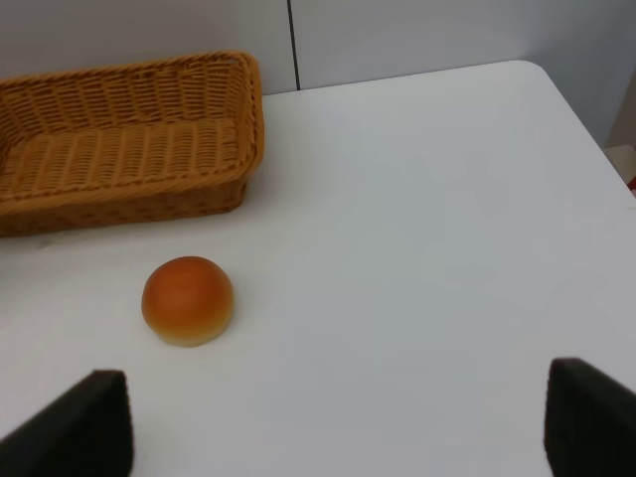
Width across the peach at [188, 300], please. 2.6 in
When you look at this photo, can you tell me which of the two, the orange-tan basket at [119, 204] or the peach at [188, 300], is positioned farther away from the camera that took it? the orange-tan basket
